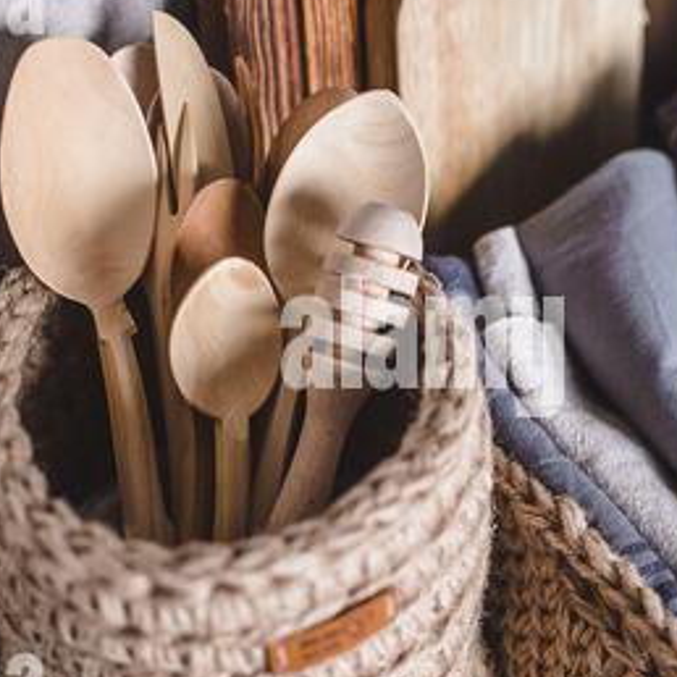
[request] How wide should I open the fingers to get around the wooden spoon at pixel (90, 226)? No need to be exact.
[reply] 45mm
[request] Along whichever side is longest, how long is the leather label tag at pixel (334, 636)? No need to be exact.
[reply] 42mm
[request] How far away from the viewer does the knitted jute basket at pixel (219, 596) sit? No need to be exact.
[reply] 605mm
